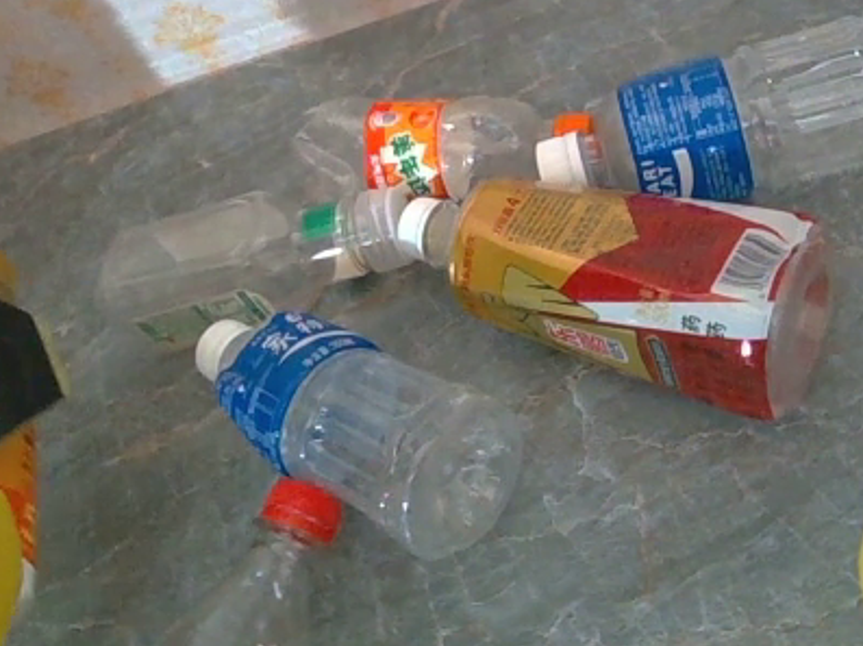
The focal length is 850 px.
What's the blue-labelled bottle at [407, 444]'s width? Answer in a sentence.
It measures about 5.4 centimetres.
